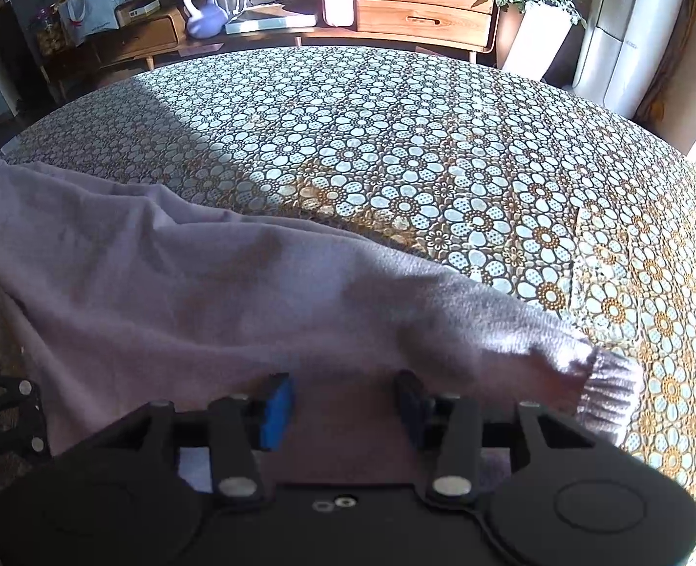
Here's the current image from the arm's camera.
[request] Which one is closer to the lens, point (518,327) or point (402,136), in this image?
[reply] point (518,327)
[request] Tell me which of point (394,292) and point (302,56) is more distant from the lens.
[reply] point (302,56)
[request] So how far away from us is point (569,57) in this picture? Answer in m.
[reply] 1.128
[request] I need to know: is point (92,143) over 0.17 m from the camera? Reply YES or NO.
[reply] YES
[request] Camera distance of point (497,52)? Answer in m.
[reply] 1.140
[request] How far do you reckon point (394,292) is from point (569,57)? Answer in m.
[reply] 1.668
